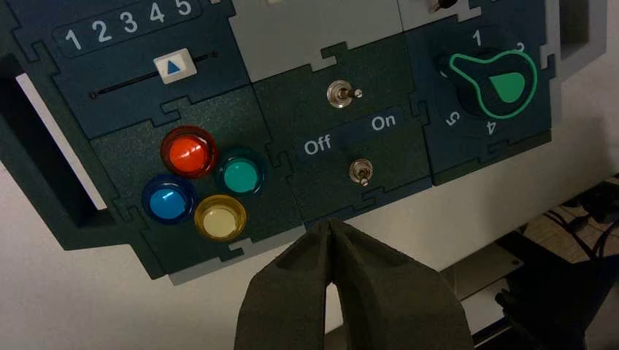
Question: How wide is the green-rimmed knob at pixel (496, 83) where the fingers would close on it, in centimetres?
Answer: 4.9 cm

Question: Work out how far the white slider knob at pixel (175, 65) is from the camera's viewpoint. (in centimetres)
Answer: 16.4 cm

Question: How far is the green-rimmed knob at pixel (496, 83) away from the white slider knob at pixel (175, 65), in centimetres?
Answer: 18.8 cm

